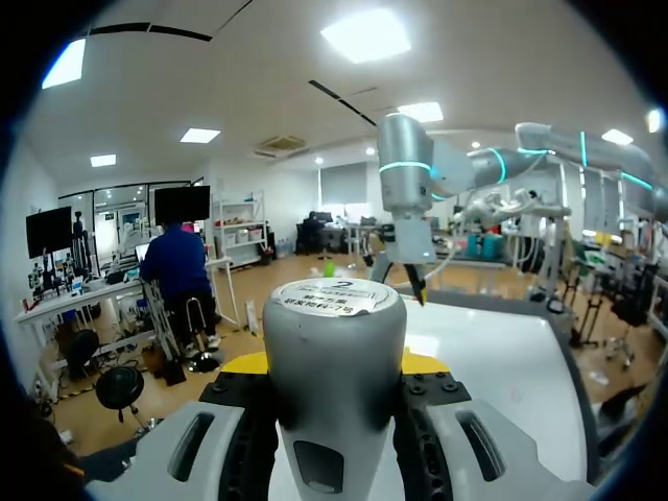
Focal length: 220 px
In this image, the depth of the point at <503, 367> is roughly 0.33 m.
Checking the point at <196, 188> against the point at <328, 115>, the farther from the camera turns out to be the point at <328, 115>.
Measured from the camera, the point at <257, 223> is 4.78 m away.
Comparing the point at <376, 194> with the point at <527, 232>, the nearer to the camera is the point at <527, 232>.
